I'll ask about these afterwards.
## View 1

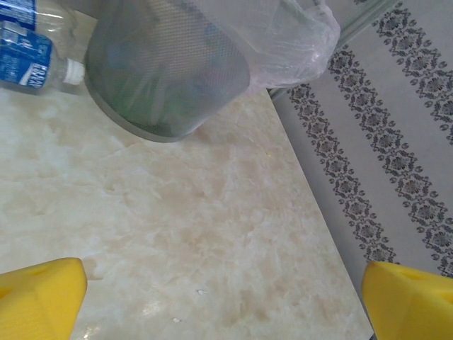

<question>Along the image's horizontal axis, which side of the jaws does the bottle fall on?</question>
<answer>left</answer>
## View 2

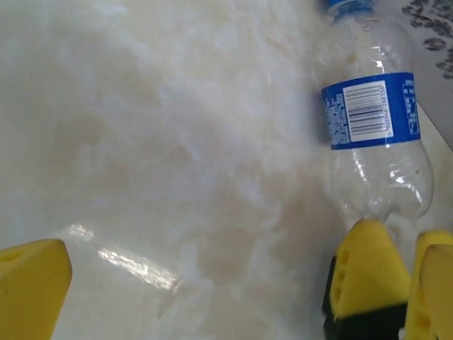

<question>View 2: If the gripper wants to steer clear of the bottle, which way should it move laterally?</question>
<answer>left</answer>
